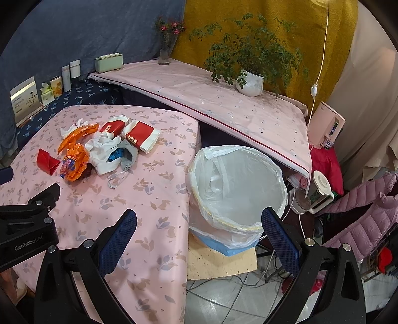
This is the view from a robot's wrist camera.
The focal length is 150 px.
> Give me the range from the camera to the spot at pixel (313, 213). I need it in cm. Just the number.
63.6
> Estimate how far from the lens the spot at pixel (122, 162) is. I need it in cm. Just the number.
33.0
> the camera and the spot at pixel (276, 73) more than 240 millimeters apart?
Yes.
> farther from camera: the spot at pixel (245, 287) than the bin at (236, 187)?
Yes.
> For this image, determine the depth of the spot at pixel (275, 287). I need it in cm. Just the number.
74.0
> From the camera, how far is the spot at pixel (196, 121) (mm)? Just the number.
537
